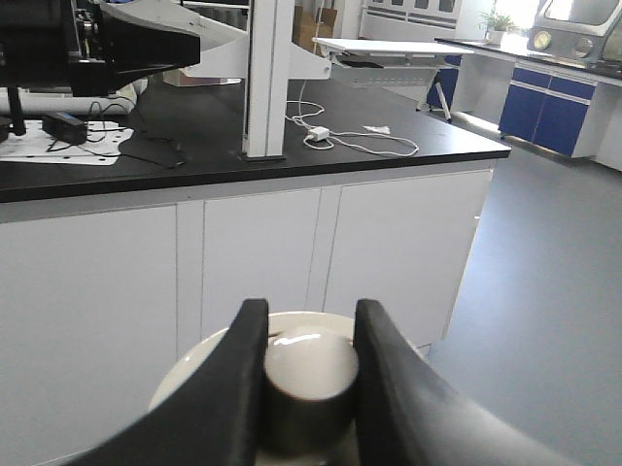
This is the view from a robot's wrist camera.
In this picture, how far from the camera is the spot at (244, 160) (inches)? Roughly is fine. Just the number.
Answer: 42
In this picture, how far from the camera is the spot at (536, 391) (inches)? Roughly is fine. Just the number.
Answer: 65
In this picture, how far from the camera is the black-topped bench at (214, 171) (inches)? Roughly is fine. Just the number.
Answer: 39
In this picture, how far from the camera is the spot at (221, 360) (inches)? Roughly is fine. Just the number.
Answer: 4
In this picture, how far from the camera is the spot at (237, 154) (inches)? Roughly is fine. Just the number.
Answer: 44
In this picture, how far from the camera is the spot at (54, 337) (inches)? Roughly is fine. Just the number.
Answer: 39
